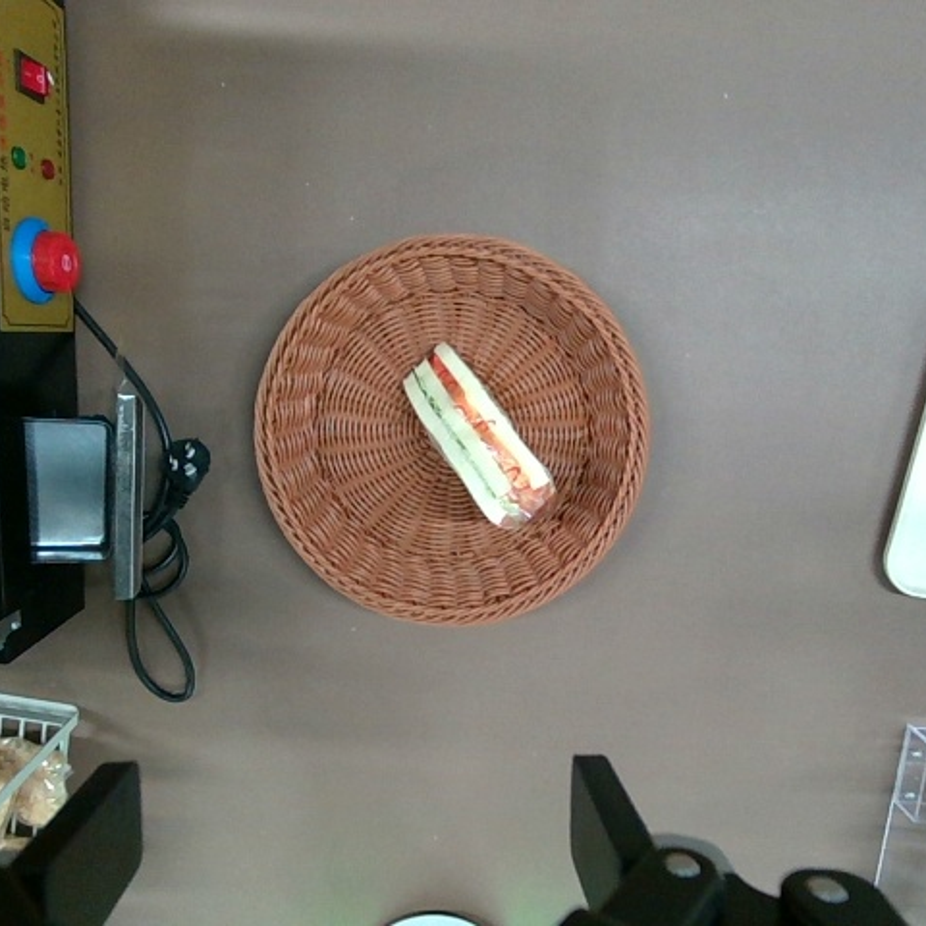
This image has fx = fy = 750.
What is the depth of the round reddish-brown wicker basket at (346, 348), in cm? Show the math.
Physical size: about 29.1 cm
Opposite edges: (253, 430), (647, 430)
Apparent size = 647 - 253 = 394 px
Depth = focal length * physical size / apparent size = 750 * 29.1 / 394 = 55.4 cm
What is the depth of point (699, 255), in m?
0.59
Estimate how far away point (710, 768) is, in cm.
66.4
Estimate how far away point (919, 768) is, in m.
0.67
